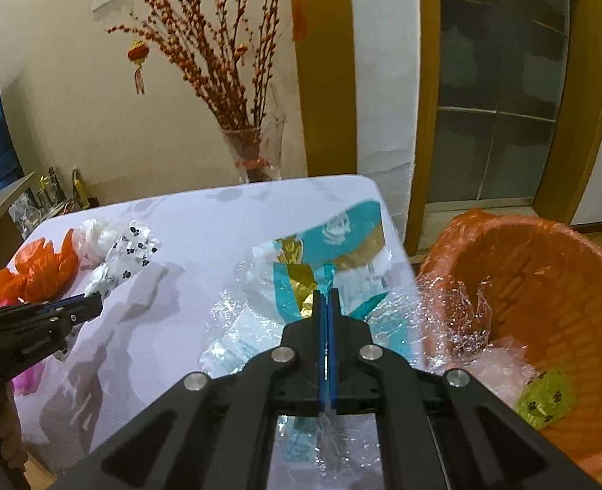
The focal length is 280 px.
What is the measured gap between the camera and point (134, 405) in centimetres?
16.3

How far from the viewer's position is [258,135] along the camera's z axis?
0.51 meters

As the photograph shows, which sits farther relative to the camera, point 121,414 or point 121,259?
point 121,259

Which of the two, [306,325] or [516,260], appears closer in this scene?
[306,325]

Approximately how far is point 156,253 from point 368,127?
722 mm

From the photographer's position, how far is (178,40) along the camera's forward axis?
0.36 metres

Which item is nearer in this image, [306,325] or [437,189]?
[306,325]

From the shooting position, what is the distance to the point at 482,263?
25.8cm

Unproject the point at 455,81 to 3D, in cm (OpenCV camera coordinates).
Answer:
(63.6, -68.0, 89.7)

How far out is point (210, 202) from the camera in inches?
14.37

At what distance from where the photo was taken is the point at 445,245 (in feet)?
0.77

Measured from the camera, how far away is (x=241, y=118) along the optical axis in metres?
0.50

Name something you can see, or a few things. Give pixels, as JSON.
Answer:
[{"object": "orange bin", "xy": [600, 297]}]

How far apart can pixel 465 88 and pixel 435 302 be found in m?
1.17

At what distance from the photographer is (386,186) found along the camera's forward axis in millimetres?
931

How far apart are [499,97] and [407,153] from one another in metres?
0.66

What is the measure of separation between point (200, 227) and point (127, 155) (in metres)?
0.84

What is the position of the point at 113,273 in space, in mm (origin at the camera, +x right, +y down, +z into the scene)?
(-162, 26, 202)
